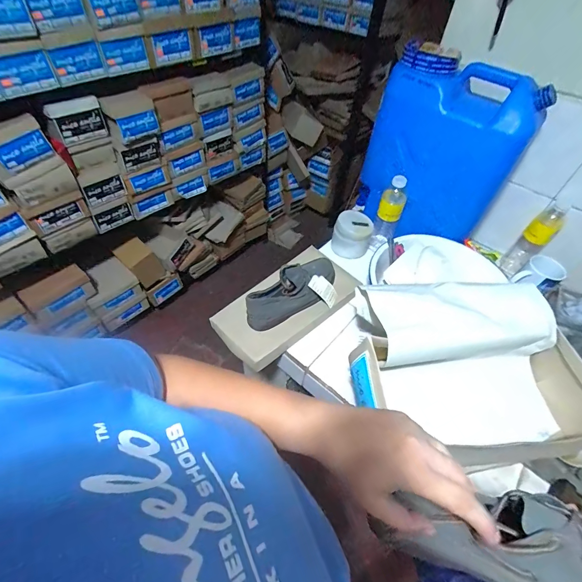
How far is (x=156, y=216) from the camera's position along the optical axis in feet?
4.471

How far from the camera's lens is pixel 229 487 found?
0.205 meters

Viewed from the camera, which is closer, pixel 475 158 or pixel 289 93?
pixel 475 158

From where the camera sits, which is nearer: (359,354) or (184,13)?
(359,354)

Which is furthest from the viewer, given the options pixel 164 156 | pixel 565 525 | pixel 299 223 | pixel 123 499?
pixel 299 223

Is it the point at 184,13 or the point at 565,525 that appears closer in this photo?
the point at 565,525

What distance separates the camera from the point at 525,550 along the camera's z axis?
0.233 metres

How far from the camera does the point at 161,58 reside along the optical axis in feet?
3.138

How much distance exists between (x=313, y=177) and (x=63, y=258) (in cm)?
144.2

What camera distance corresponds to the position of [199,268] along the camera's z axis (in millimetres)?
1677

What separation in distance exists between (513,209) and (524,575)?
33.50 inches

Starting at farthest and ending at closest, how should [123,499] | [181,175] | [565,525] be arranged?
[181,175] → [565,525] → [123,499]

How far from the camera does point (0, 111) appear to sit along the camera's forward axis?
754 mm

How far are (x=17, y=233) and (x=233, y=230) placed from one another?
35.30 inches

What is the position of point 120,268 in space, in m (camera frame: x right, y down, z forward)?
(-0.696, -0.091, 1.324)

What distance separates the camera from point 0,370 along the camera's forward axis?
169 millimetres

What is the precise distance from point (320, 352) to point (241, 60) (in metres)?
1.173

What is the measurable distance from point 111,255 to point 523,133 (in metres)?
1.367

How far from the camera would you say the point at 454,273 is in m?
0.694

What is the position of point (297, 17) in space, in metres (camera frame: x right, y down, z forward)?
(0.029, -1.309, 1.548)

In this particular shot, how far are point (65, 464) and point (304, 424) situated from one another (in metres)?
0.190

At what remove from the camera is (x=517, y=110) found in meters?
0.629

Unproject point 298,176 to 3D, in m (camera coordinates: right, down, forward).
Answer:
(0.044, -0.703, 1.992)
